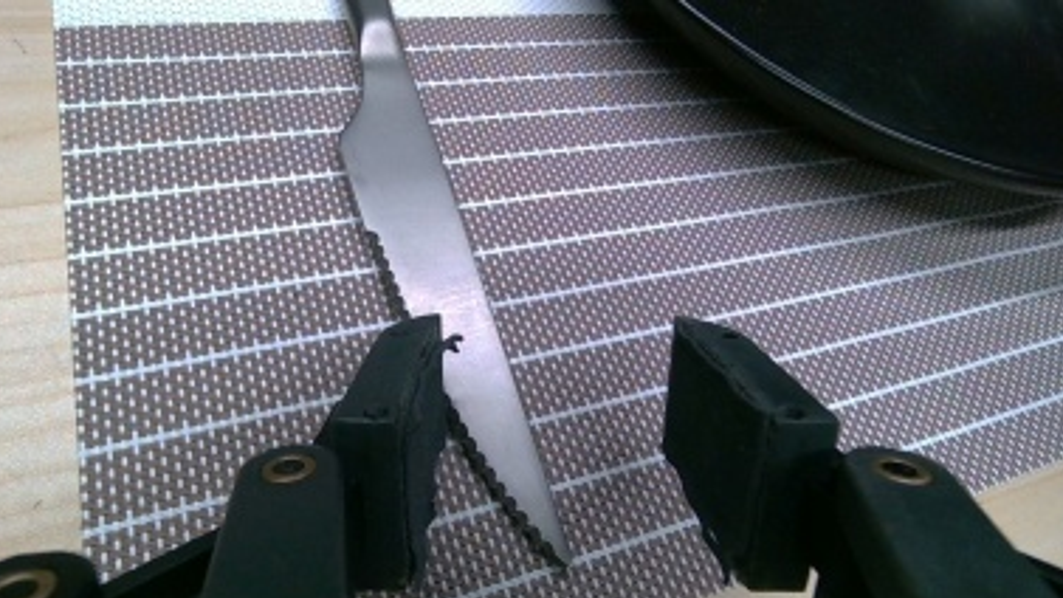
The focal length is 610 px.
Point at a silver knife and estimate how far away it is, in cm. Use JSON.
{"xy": [390, 148], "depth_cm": 13.6}
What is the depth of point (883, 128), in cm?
13.5
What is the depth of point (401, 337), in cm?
9.2
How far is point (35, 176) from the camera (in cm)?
11.7
